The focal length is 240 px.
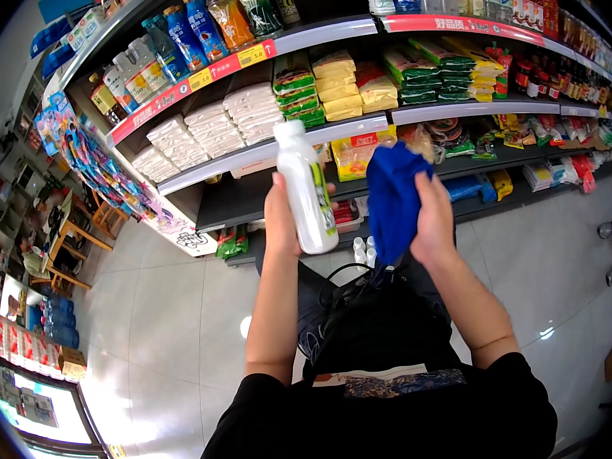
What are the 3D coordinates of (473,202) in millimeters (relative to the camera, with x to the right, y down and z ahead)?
(782, -120, 893)

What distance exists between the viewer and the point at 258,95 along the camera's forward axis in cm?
54.2

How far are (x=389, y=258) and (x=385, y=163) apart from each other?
0.13m

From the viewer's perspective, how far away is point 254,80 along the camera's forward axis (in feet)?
1.80

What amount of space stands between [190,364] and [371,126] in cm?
144.8

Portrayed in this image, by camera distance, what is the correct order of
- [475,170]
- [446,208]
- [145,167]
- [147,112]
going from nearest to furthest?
[446,208] → [147,112] → [145,167] → [475,170]

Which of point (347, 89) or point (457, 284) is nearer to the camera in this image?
point (457, 284)

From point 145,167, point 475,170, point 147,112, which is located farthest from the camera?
point 475,170

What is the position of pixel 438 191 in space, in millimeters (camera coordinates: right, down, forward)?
(168, -47, 262)

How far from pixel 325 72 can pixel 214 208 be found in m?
1.39

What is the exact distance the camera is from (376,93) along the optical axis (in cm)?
54.3

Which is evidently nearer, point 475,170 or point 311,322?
point 311,322

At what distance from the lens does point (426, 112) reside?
1.897 ft

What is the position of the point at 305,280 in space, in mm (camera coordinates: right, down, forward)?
(-3, 147, 674)

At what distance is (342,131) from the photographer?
2.044ft

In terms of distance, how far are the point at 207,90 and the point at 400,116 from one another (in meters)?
0.61

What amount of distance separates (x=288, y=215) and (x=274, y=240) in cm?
4.3

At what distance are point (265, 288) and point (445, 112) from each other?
0.71 m

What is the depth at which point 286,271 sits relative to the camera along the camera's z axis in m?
0.35

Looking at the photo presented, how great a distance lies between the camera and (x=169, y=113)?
588 millimetres

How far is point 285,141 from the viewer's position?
0.29m

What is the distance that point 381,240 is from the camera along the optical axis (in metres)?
0.32

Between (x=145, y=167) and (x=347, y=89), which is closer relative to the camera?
(x=347, y=89)
